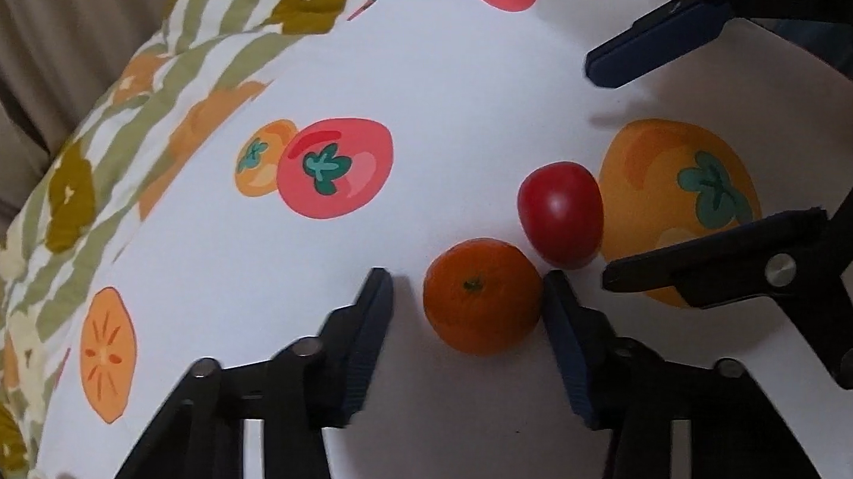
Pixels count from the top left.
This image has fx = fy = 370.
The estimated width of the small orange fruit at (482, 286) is 3.5 centimeters.
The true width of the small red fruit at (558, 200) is 2.8 centimeters.
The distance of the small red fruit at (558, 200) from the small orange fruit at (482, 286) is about 3.9 centimeters.
